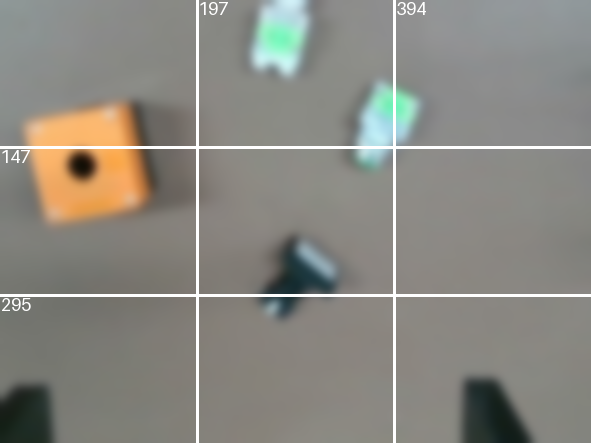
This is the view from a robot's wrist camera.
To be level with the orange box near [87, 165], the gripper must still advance 14.0 in.
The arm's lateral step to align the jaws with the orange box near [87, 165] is 6.0 in left.
